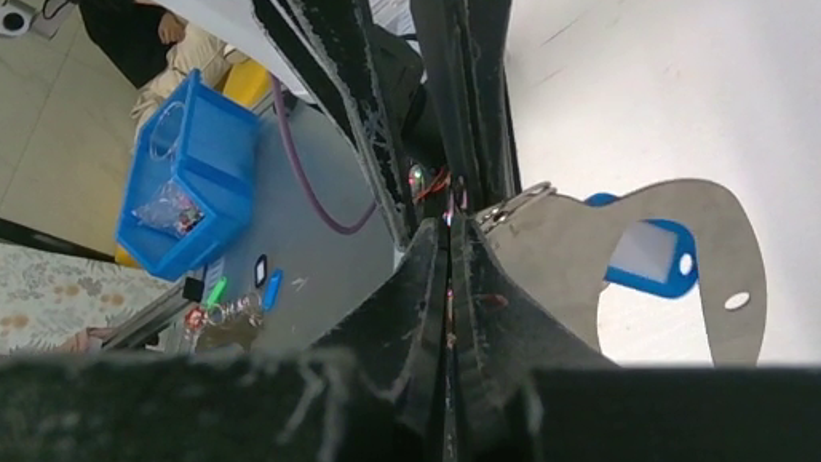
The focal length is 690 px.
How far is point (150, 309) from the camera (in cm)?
93.8
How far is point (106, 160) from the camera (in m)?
2.786
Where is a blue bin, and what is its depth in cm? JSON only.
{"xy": [195, 141], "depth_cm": 87.5}
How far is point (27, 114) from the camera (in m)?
2.635
